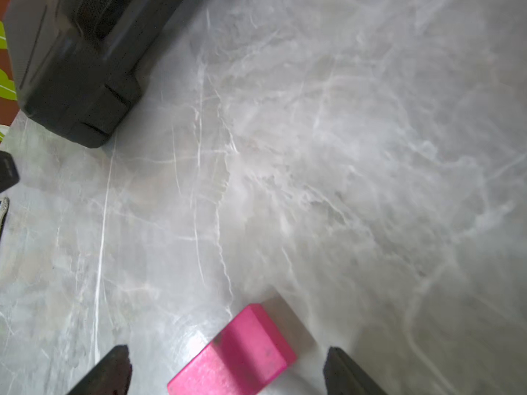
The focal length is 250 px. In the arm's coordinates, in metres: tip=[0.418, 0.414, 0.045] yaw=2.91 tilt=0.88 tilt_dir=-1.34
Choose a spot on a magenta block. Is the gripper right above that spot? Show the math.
Magenta block: at (232, 376)
Spot straight below the gripper: (247, 353)
Offset right in the picture ≈ -0.008 m
Offset up in the picture ≈ -0.010 m
Picture right, in the arm's axes = (cos(yaw), sin(yaw)) = (cos(2.91), sin(2.91)) = (-0.973, 0.230)
Picture up, in the arm's axes = (-sin(yaw), cos(yaw)) = (-0.230, -0.973)
Move = offset right × picture right + offset up × picture up = -0.008 × (-0.973, 0.230) + (-0.010) × (-0.230, -0.973) = (0.010, 0.008) m
New position = tip + move = (0.418, 0.414) + (0.010, 0.008) = (0.428, 0.422) m
Distance to move = √(0.010² + 0.008²) = 0.013 m
Lined up (within 0.02 m)? 0.013 < 0.02, so yes
